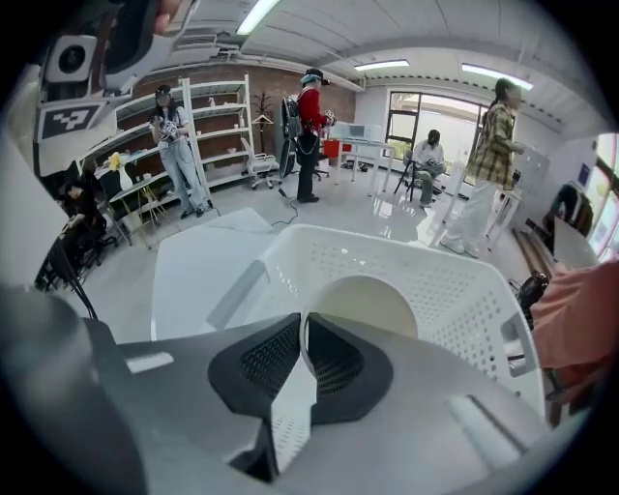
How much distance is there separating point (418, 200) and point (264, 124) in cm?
331.3

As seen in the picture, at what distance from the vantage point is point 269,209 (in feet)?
5.810

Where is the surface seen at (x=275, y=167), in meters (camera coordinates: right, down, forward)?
(-0.539, -1.241, 2.221)

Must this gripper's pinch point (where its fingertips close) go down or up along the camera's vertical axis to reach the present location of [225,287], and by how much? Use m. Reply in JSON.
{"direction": "down", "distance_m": 0.075}

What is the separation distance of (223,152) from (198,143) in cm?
52.4

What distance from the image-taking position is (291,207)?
5.893 ft

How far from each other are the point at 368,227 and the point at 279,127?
2.891 meters

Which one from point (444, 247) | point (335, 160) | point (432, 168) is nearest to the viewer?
point (444, 247)

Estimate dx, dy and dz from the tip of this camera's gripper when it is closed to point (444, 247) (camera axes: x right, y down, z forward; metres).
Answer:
(1.468, -0.010, 1.122)

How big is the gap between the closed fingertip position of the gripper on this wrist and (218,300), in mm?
349

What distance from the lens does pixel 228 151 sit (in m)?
2.420

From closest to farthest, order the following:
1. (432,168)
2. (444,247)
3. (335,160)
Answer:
(444,247) < (432,168) < (335,160)

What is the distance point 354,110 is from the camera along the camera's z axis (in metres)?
3.879

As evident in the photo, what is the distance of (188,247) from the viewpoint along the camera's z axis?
0.501 metres

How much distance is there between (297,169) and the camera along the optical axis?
3.247m

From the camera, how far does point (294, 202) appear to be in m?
1.904

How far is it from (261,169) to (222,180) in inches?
36.89

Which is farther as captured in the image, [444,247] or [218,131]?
[218,131]

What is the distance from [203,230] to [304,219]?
3.564 ft

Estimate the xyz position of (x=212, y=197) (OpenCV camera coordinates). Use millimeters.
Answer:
(-1622, -771, 2167)

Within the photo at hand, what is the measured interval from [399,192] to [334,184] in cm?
125.1

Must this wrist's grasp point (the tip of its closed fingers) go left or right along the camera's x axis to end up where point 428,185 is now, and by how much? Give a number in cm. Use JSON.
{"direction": "right", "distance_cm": 175.3}

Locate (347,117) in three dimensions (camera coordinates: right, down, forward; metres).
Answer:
(1.327, -4.196, 3.899)

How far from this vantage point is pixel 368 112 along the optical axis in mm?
3613

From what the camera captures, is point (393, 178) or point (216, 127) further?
point (393, 178)

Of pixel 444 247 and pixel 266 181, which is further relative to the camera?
pixel 266 181

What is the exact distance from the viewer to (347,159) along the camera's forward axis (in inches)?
173.06
